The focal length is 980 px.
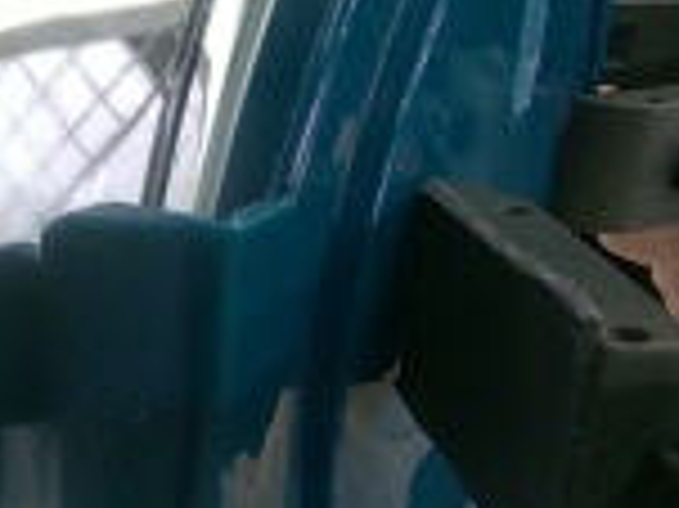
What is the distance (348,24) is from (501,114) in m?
0.066

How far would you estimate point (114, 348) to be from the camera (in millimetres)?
90

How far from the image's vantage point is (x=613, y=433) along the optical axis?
88mm

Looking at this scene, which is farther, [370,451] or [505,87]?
[505,87]

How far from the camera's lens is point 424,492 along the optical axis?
16.4cm

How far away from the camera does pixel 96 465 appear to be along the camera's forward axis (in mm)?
94

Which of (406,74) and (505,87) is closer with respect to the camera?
(406,74)

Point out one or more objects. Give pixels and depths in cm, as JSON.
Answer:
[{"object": "container", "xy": [384, 191], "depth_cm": 10.6}]

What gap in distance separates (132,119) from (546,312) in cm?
4.5

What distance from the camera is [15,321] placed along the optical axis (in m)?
0.096

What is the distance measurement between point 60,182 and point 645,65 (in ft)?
0.566

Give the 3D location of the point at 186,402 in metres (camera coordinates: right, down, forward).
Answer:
(-0.014, 0.014, 0.091)

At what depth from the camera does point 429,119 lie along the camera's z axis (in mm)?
122

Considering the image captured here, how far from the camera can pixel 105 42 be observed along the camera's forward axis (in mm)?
109

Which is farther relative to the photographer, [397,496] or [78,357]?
[397,496]

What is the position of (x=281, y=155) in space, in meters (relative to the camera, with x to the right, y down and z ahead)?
(-0.006, -0.009, 0.095)

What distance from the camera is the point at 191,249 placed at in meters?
0.087
